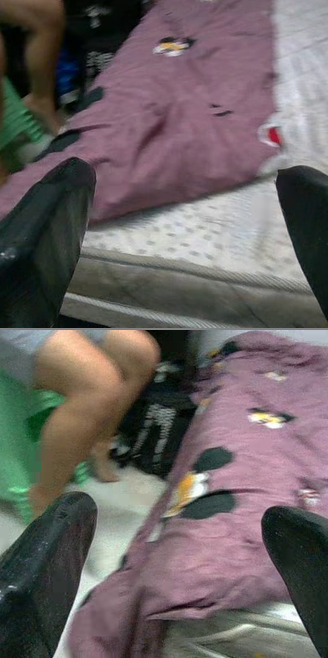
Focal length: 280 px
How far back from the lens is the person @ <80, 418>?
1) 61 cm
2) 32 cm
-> 1)
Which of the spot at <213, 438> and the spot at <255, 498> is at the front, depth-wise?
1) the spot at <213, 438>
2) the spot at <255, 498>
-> 2)
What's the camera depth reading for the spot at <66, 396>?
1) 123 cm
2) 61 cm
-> 2)
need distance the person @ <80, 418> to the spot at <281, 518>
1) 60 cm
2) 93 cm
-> 1)
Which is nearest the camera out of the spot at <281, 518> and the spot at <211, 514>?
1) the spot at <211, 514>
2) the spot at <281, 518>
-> 2)
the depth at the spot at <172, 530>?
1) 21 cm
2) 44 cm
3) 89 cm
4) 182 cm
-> 2)
